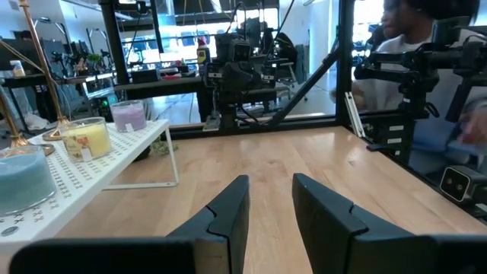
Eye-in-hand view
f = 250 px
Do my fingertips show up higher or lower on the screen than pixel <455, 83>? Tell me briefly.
In the frame, the fingertips appear lower than pixel <455, 83>.
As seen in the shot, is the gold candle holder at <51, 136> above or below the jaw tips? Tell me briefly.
In the shot, the gold candle holder at <51, 136> is above the jaw tips.
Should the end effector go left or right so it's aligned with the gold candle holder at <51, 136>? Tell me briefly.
Pretty sure it's left.
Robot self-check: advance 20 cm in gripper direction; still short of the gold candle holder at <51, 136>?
yes
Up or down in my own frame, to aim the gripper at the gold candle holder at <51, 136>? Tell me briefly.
Move down.
